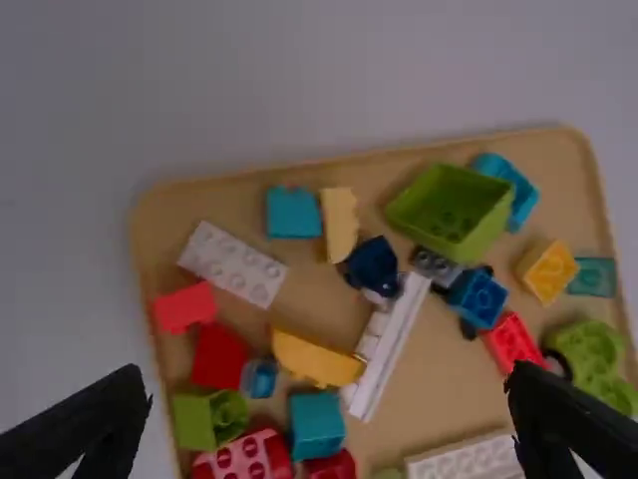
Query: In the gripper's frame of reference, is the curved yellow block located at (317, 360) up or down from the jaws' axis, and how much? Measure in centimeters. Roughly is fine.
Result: down: 10 centimeters
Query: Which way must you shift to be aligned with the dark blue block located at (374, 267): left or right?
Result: right
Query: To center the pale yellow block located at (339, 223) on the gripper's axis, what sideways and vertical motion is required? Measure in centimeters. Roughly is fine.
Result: right: 1 centimeter, down: 3 centimeters
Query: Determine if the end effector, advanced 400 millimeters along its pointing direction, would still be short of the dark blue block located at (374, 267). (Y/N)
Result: N
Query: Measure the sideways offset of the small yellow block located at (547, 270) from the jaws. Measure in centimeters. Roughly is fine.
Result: right: 17 centimeters
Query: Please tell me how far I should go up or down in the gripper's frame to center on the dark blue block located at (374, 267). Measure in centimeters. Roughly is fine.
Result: down: 5 centimeters
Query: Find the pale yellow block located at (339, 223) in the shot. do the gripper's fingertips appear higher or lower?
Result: lower
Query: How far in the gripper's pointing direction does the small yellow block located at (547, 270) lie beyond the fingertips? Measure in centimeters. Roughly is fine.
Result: roughly 20 centimeters
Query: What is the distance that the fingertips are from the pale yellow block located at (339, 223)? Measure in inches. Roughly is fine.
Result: roughly 7 inches
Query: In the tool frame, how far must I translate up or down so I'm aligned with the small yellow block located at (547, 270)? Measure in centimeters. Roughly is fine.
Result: down: 8 centimeters
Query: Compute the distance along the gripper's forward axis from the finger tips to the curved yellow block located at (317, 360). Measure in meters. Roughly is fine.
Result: roughly 0.11 meters
